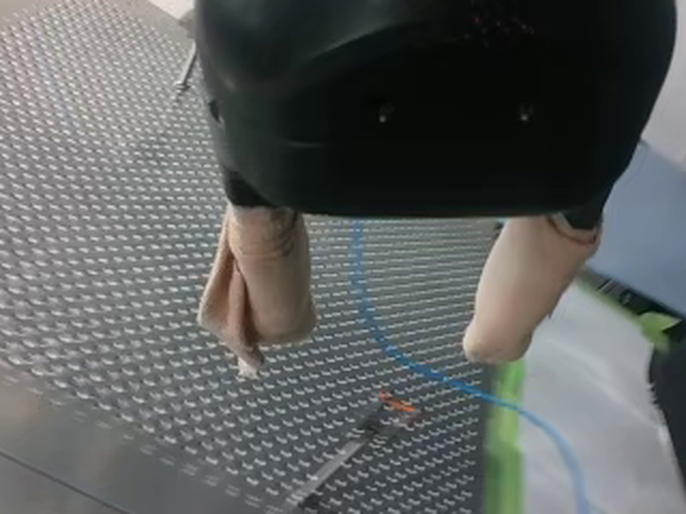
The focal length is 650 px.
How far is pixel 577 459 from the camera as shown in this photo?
2.637 ft

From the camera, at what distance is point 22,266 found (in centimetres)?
59.1

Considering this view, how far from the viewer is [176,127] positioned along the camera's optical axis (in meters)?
0.838

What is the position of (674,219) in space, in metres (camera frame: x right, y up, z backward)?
(0.677, 0.077, -1.321)

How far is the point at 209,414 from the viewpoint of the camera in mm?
583

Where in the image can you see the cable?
(410, 360)

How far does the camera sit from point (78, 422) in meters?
0.520

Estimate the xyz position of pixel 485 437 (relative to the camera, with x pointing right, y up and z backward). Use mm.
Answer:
(164, -208, -739)

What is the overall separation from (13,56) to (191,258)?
1.071 ft

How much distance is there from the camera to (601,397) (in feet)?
3.030

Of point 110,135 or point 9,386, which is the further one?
point 110,135

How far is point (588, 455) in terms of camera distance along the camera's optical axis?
821mm

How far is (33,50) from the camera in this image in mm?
797

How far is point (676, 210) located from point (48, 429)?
1.269 meters

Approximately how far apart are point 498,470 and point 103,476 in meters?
0.420

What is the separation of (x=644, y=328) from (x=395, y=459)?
679 mm

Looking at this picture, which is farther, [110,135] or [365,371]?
[110,135]
